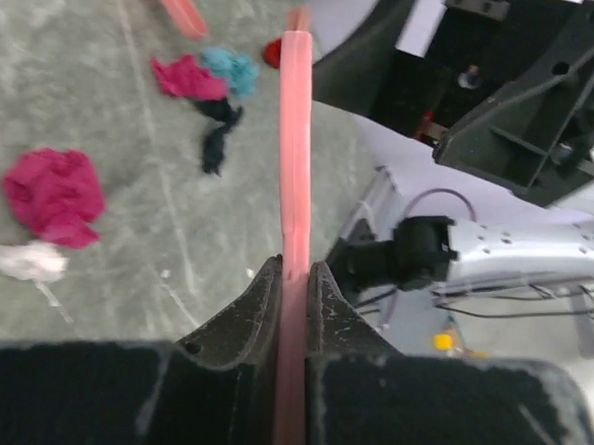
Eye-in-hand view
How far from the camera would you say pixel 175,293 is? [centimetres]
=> 37.3
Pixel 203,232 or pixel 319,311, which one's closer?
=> pixel 319,311
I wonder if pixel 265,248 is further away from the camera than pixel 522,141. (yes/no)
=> yes
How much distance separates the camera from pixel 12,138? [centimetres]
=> 29.4
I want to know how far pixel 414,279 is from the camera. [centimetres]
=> 53.8
